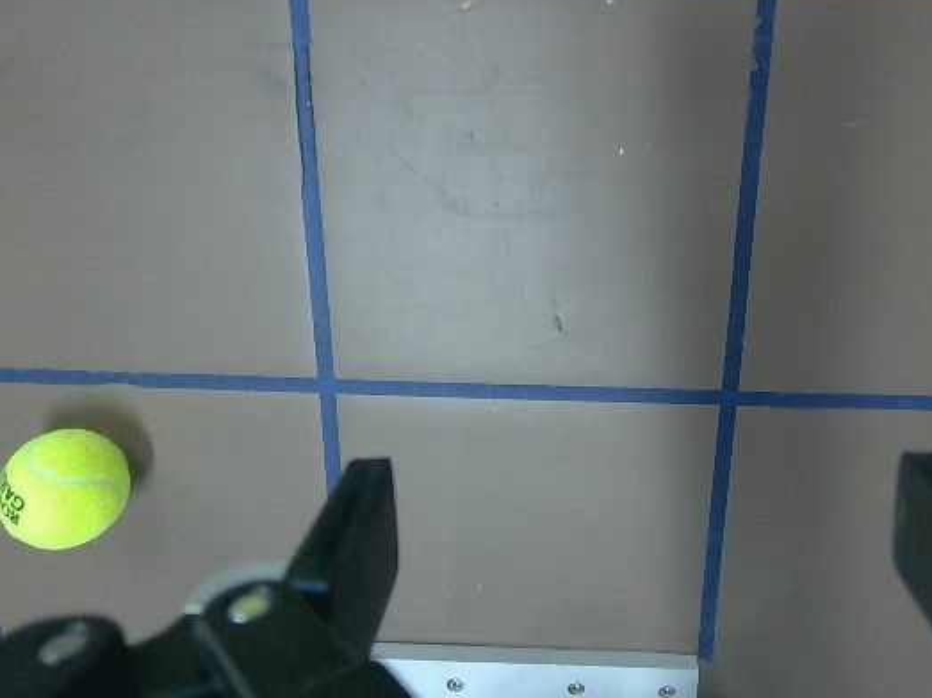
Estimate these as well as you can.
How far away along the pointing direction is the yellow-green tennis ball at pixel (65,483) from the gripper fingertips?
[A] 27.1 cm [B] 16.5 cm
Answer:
A
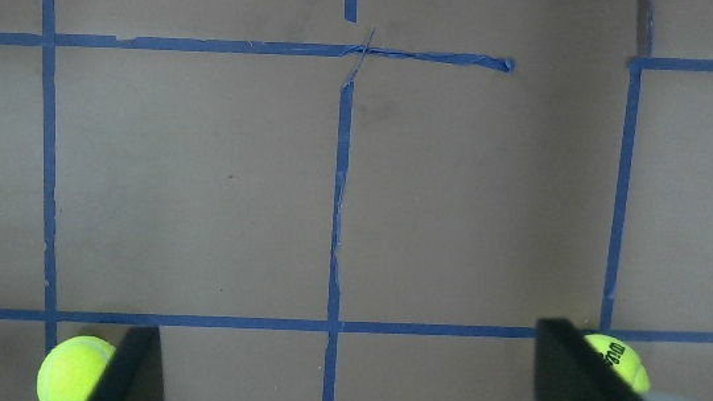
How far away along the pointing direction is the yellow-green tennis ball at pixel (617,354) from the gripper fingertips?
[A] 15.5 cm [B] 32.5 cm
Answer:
B
